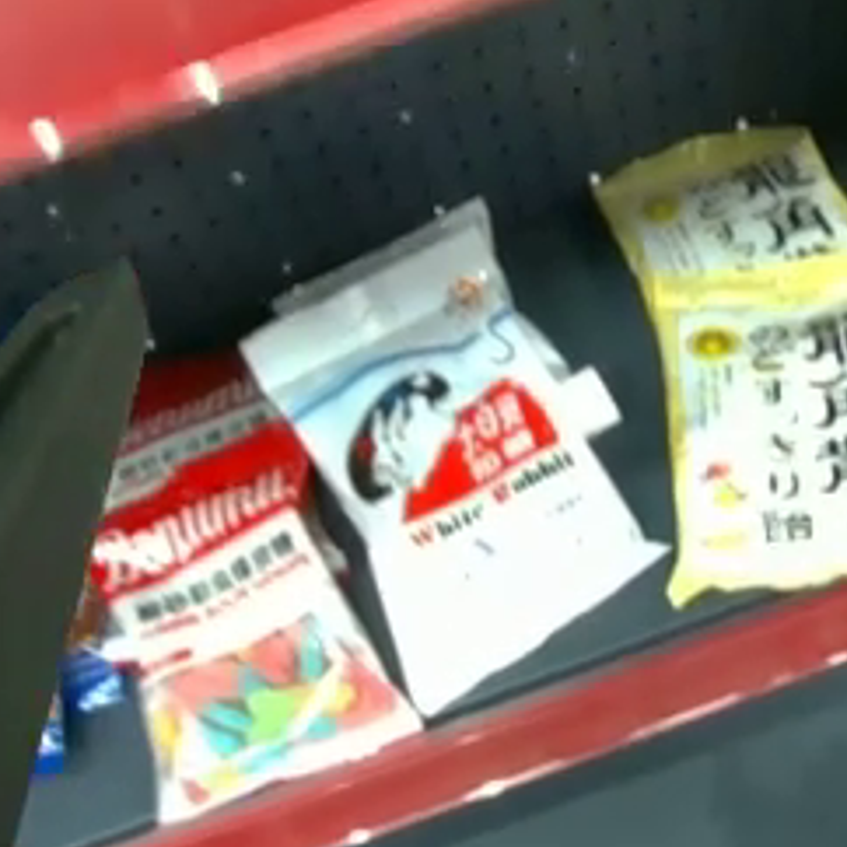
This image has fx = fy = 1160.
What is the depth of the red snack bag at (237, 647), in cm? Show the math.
True size ≈ 15.6 cm
Opposite edges: (168, 485), (292, 774)
Size in pixels = sqrt((292 - 168)^2 + (774 - 485)^2) = 314 px
Distance = focal length * true size / size in pixels = 1160 * 15.6 / 314 = 57.6 cm
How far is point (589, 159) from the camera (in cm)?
67.2
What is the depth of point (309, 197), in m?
0.639
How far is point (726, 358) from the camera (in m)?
0.581
